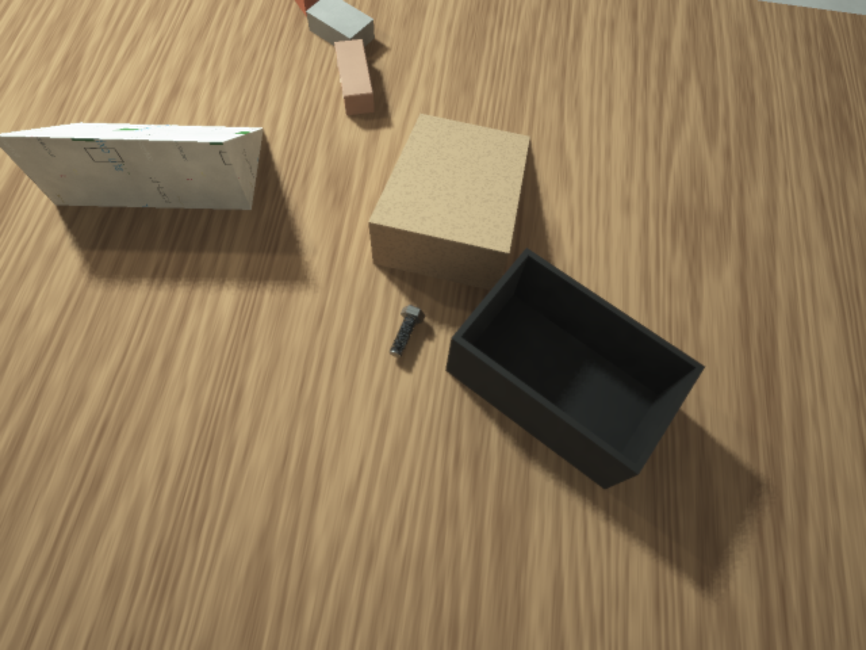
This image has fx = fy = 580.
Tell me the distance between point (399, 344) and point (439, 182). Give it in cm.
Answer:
13
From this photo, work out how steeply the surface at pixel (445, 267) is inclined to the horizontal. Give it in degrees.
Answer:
90
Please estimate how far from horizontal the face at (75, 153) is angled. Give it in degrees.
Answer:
90
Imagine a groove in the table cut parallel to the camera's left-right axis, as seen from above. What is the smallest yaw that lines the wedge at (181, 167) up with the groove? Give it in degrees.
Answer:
0
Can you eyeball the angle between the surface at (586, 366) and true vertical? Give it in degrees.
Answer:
90
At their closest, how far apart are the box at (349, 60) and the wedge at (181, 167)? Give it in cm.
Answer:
7
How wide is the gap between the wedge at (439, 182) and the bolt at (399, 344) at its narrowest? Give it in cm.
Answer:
3
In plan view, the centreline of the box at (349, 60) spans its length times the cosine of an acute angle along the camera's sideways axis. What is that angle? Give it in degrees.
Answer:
79
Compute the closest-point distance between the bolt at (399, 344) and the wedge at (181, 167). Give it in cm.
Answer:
15
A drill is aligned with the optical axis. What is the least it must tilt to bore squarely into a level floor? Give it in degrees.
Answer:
23
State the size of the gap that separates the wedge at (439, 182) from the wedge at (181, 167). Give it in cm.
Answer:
11
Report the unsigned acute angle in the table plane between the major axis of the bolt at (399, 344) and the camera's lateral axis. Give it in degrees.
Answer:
68
